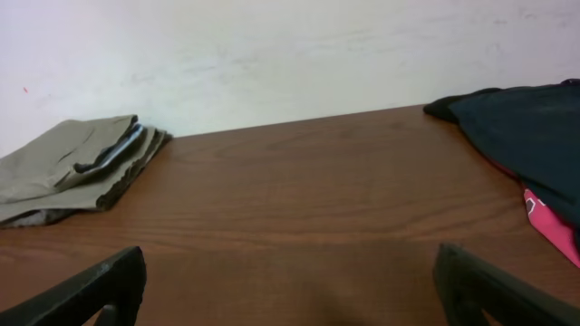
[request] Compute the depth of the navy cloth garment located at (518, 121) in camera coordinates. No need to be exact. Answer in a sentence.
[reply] As far as I can tell, the navy cloth garment located at (518, 121) is 38 cm from the camera.
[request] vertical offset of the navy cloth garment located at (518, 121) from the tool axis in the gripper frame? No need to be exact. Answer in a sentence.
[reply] The gripper's vertical error to the navy cloth garment located at (518, 121), expressed in its own frame, is 4 cm down.
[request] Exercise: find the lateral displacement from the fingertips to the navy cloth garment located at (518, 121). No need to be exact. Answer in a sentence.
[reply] The sideways correction needed to align the end effector with the navy cloth garment located at (518, 121) is 30 cm to the right.
